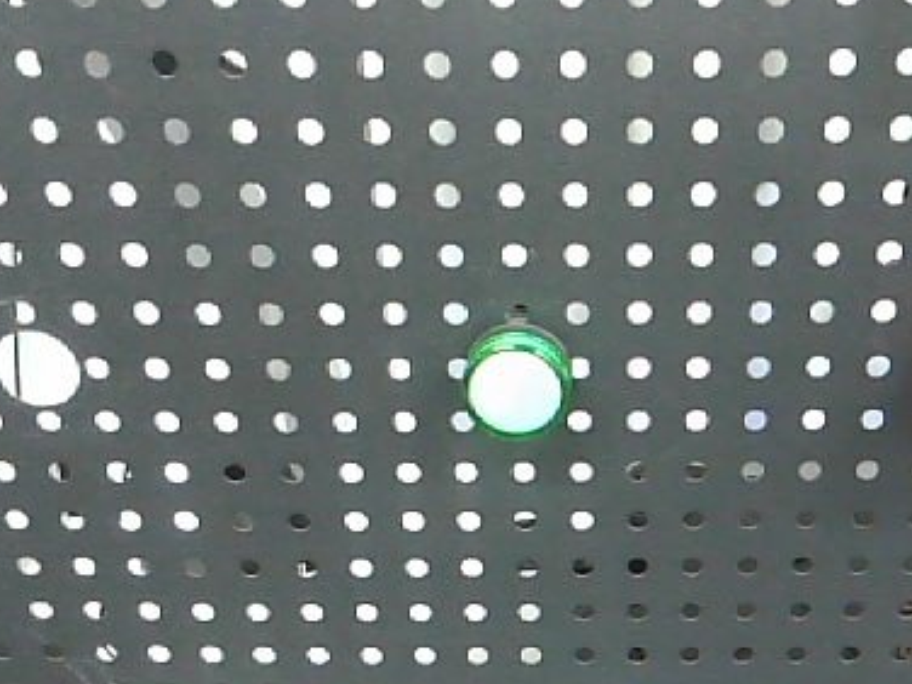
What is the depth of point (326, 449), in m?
0.324
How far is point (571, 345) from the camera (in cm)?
31.1
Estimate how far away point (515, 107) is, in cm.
28.4
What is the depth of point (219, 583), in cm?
34.6
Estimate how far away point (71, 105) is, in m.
0.286
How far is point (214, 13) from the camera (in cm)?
27.6
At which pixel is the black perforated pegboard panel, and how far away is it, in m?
(428, 413), 0.320 m
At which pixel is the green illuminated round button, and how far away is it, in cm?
(517, 379), 30.2 cm
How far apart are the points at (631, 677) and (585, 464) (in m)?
0.074
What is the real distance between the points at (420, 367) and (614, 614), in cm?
9.4
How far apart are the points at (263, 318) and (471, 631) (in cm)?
11.0
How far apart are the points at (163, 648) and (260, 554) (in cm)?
5.0
